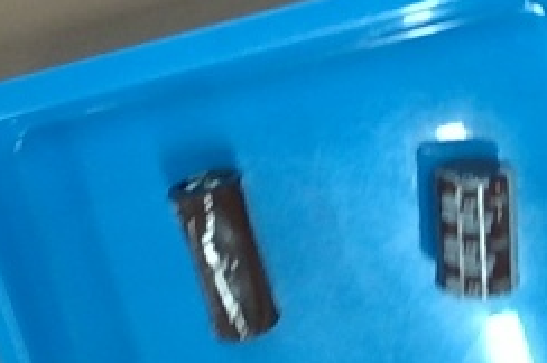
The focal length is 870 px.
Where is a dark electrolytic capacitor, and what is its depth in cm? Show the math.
Position in the image: (211, 205)
Endpoints: (200, 173), (254, 337)
Size in pixels = sqrt((254 - 200)^2 + (337 - 173)^2) = 173 px
True size: about 6.6 cm
Distance = focal length * true size / size in pixels = 870 * 6.6 / 173 = 33.2 cm
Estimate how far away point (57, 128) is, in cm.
35.1
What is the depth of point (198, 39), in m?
0.308
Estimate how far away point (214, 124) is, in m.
0.344
